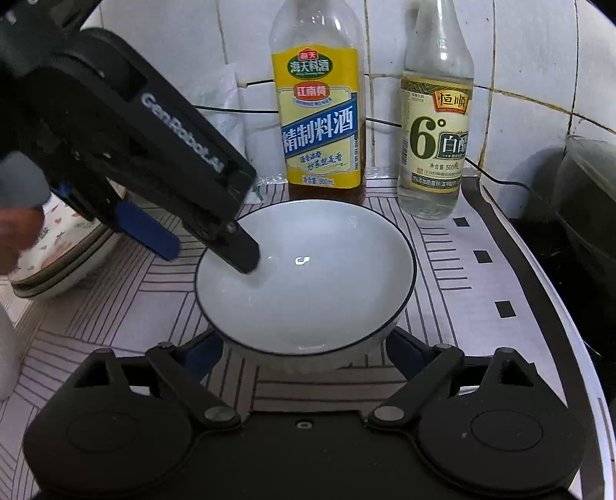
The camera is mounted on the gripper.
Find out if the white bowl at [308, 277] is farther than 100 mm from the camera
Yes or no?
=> Yes.
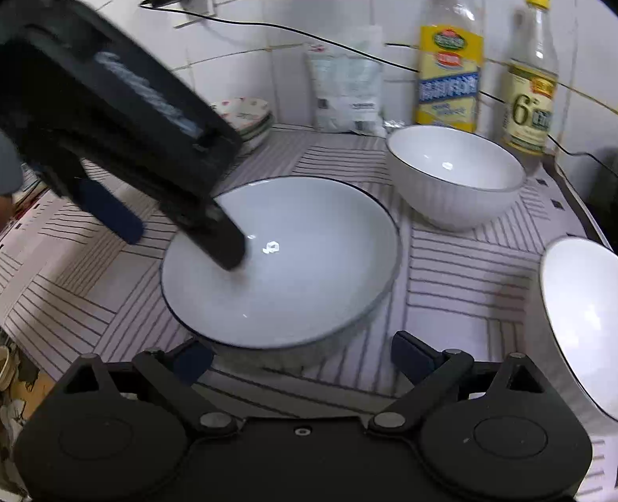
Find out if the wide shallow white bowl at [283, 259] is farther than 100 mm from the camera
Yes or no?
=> Yes.
